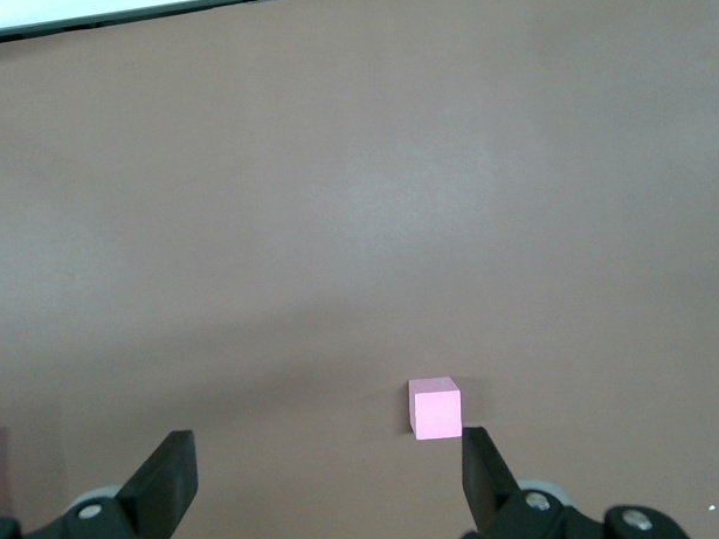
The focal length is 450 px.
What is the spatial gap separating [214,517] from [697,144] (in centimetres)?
86.7

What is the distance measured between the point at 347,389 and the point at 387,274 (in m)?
0.173

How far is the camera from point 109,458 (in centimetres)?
63.3

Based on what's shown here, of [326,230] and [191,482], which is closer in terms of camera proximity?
[191,482]

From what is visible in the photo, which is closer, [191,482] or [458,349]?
[191,482]

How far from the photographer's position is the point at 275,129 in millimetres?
616

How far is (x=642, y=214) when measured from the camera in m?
0.636

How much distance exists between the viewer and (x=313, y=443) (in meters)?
0.640

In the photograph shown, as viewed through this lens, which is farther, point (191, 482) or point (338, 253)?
point (338, 253)

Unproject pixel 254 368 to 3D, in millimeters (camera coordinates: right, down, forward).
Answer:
(-147, 139, 632)

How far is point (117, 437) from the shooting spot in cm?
63.2

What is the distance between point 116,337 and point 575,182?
26.63 inches

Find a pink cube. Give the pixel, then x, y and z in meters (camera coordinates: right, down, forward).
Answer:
(435,408), at (0.098, 0.179, 0.583)

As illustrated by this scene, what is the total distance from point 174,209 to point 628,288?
0.647 m

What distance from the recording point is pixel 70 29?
23.70 inches

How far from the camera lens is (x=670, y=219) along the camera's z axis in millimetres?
637

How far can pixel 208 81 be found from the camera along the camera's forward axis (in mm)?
610

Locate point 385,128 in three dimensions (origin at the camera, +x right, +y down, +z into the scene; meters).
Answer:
(0.035, -0.194, 0.620)
